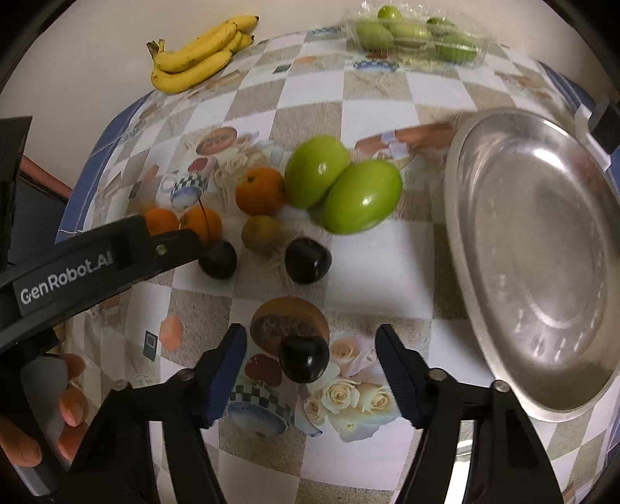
- At what distance from the camera does the dark cherry appear in inches? Reply in plain English.
- The depth of the dark cherry is 4.7 inches.
- Tell me how wide the dark cherry is. (Unit: inches) Reply in plain English.
- The dark cherry has a width of 1.1 inches.
